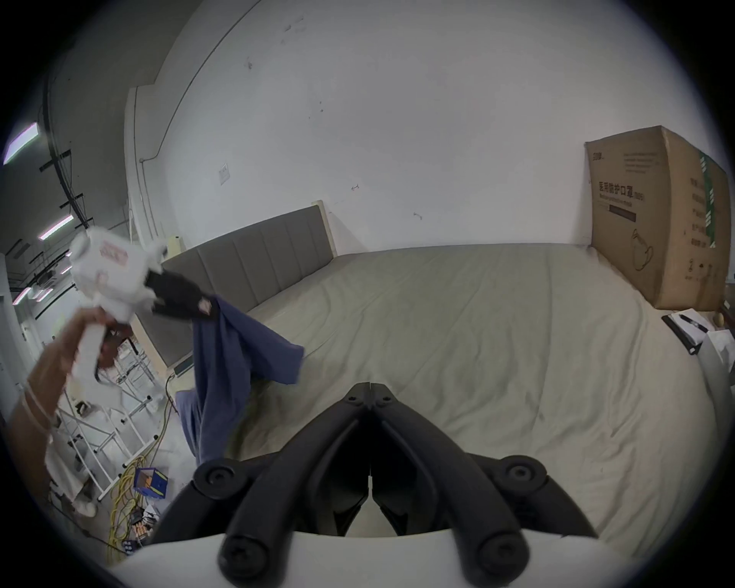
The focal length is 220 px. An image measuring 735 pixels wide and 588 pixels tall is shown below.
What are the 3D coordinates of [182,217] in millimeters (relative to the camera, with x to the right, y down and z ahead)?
(-2997, -1250, 2544)

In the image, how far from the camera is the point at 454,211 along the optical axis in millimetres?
973

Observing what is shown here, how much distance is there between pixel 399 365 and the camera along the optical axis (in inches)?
15.77

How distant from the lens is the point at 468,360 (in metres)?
0.364

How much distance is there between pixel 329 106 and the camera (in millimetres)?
960

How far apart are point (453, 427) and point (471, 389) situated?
76 millimetres

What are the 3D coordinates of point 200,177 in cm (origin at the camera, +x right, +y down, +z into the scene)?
(-196.1, -137.9, 183.0)

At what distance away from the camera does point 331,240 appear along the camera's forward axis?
1394mm

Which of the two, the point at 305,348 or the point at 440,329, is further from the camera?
the point at 305,348

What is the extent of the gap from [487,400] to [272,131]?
6.012ft

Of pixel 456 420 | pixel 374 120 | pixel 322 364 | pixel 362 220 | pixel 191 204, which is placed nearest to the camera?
pixel 456 420

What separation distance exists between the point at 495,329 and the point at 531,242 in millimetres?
750

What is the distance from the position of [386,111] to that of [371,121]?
0.320ft

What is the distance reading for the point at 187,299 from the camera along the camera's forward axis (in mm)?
226

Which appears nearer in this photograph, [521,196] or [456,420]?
[456,420]

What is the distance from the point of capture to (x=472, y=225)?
3.155ft

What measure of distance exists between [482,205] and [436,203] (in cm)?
22.9

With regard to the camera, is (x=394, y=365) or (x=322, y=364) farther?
(x=322, y=364)

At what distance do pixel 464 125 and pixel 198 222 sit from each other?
3145mm

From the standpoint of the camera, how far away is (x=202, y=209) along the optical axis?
208.2cm

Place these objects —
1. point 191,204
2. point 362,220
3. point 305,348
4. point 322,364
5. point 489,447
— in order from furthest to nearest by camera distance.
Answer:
point 191,204
point 362,220
point 305,348
point 322,364
point 489,447

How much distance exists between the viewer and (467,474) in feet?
0.141

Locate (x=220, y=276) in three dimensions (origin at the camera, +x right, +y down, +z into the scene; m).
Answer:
(-0.604, -0.072, 0.768)
